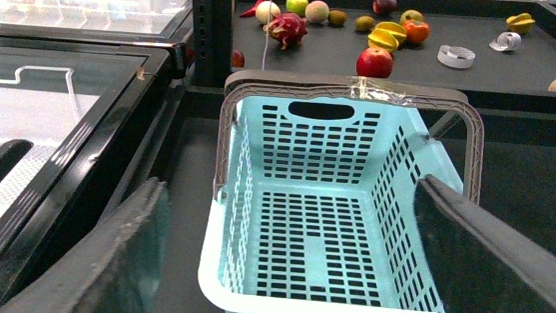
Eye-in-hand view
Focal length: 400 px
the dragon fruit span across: 105 mm.
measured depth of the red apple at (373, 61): 1074 mm.
